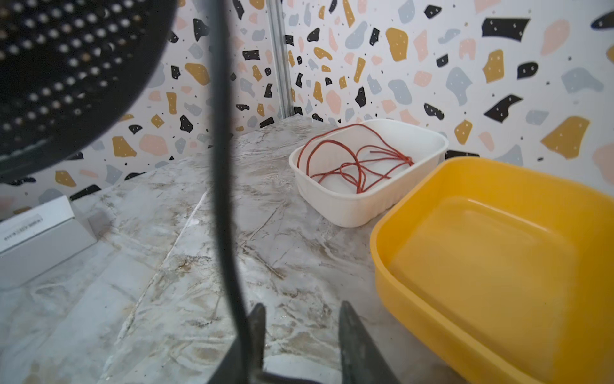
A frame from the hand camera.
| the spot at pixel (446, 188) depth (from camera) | 12 in |
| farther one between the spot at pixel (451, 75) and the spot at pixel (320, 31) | The spot at pixel (320, 31) |
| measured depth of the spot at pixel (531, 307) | 8 in |
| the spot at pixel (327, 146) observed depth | 16 in |
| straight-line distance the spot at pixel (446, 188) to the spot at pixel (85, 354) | 18 in |
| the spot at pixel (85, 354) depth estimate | 8 in |
